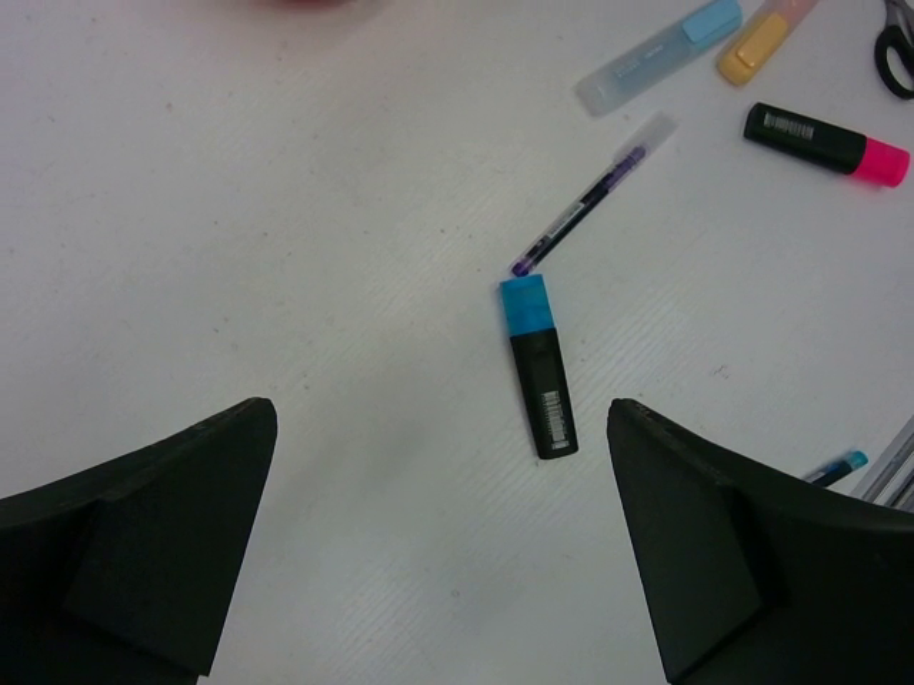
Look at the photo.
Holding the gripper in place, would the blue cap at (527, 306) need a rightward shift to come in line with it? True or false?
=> false
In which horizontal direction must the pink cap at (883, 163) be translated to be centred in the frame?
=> left
